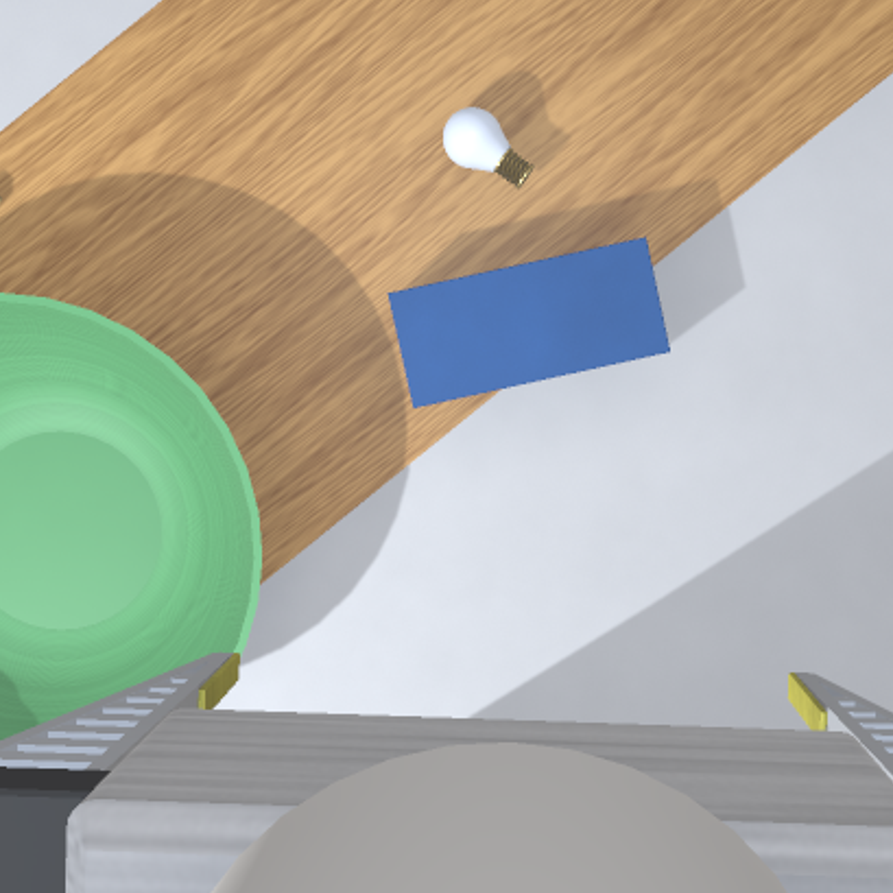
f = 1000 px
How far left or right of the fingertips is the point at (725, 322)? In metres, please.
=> Roughly 0.085 m to the right for the point at (725, 322).
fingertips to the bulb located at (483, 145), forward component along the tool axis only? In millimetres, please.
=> The bulb located at (483, 145): 231 mm.
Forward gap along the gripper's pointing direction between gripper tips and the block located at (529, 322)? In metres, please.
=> Around 0.224 m forward.
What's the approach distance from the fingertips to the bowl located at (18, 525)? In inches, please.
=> Something like 9.6 in.
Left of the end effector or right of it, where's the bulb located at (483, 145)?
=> Left!
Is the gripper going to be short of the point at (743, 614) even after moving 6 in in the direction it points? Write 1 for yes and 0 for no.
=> 1
